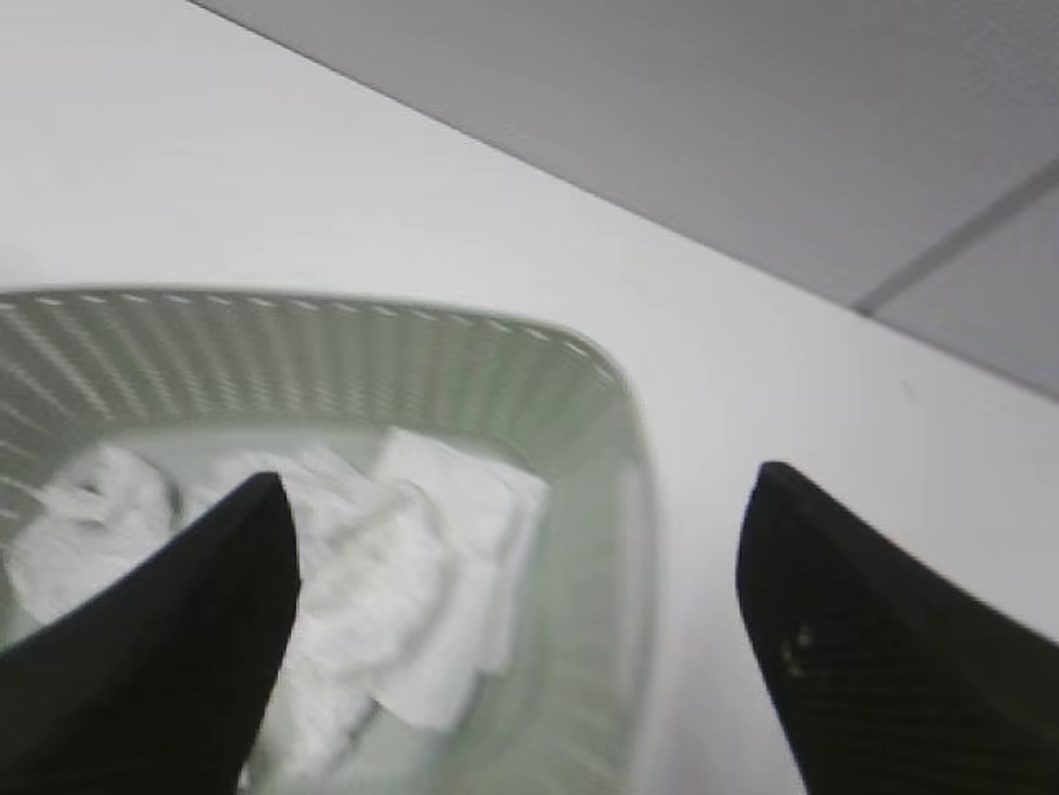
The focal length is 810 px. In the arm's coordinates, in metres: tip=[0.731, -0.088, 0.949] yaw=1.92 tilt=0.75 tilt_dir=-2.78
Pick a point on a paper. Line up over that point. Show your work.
Paper: pixel (379, 563)
Where the gripper would land: (521, 593)
Gap right in the image ≈ -0.047 m
Gap up in the image ≈ 0.009 m
Image right, in the arm's axes = (cos(yaw), sin(yaw)) = (cos(1.92), sin(1.92)) = (-0.342, 0.940)
Image up, in the arm's axes = (-sin(yaw), cos(yaw)) = (-0.940, -0.342)
Move = gap right × image right + gap up × image up = -0.047 × (-0.342, 0.940) + 0.009 × (-0.940, -0.342) = (0.008, -0.047) m
New position = tip + move = (0.731, -0.088) + (0.008, -0.047) = (0.739, -0.135) m
Distance to move = √(0.008² + (-0.047)²) = 0.048 m
Already lined up (within 0.02 m)? 0.048 ≥ 0.02, so no
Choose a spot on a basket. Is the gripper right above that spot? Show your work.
Basket: pixel (581, 408)
Where the gripper would land: (521, 593)
Gap right in the image ≈ 0.018 m
Gap up in the image ≈ 0.047 m
Image right, in the arm's axes = (cos(yaw), sin(yaw)) = (cos(1.92), sin(1.92)) = (-0.342, 0.940)
Image up, in the arm's axes = (-sin(yaw), cos(yaw)) = (-0.940, -0.342)
Move = gap right × image right + gap up × image up = 0.018 × (-0.342, 0.940) + 0.047 × (-0.940, -0.342) = (-0.050, 0.001) m
New position = tip + move = (0.731, -0.088) + (-0.050, 0.001) = (0.681, -0.087) m
Distance to move = √((-0.050)² + 0.001²) = 0.050 m
Lined up (within 0.02 m)? 0.050 ≥ 0.02, so no
